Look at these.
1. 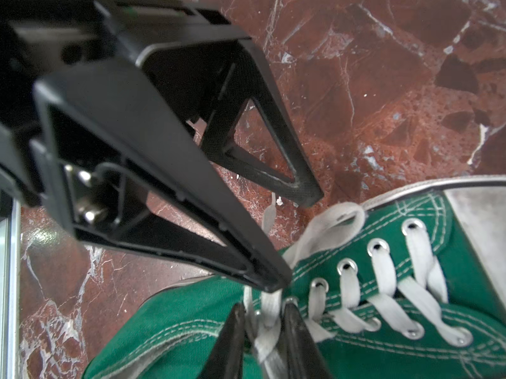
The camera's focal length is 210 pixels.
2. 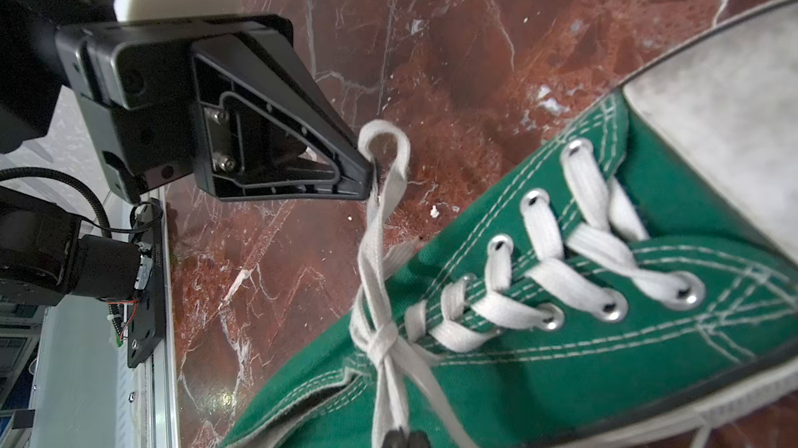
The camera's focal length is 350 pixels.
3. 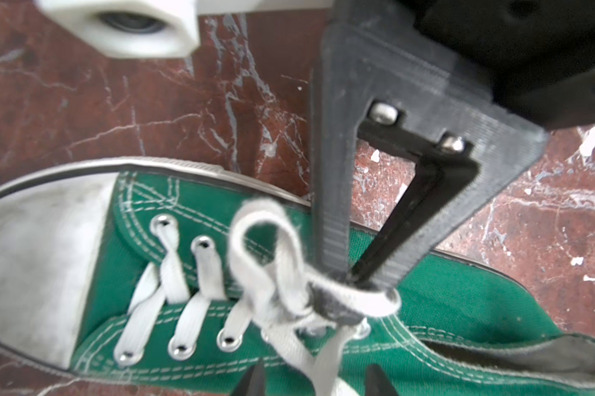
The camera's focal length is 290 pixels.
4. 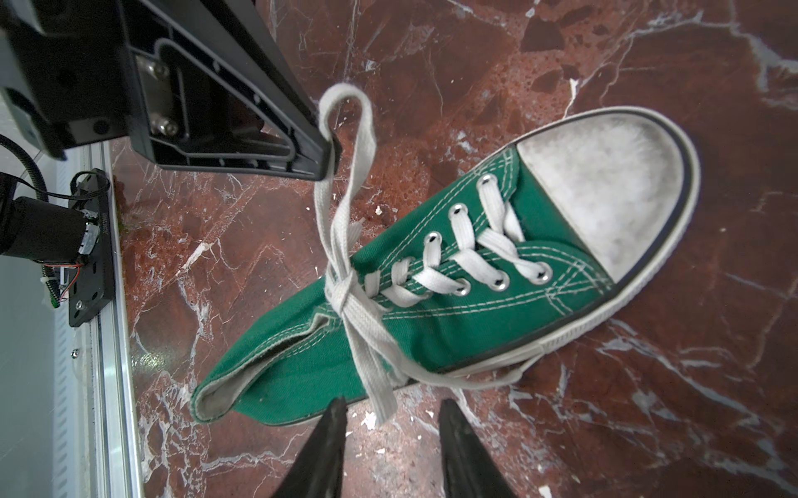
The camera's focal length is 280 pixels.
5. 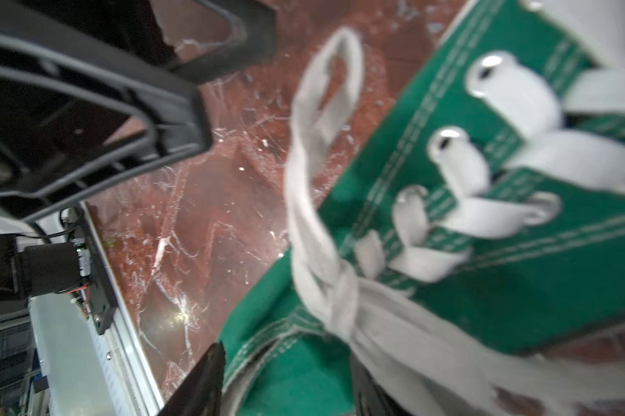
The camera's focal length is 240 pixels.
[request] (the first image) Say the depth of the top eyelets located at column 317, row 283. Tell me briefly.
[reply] Roughly 4 inches from the viewpoint.
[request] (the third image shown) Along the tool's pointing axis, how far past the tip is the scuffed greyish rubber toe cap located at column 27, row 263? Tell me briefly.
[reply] 1 inch in the pointing direction.
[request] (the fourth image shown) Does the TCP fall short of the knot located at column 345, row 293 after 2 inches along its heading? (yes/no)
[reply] No.
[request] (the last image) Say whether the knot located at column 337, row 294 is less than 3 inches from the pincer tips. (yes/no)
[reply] Yes.
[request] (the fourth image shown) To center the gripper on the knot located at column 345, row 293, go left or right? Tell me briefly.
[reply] Left.
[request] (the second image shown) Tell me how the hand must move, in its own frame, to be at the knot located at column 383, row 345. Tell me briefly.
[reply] Approximately 0 inches left, 1 inch up and 1 inch forward.
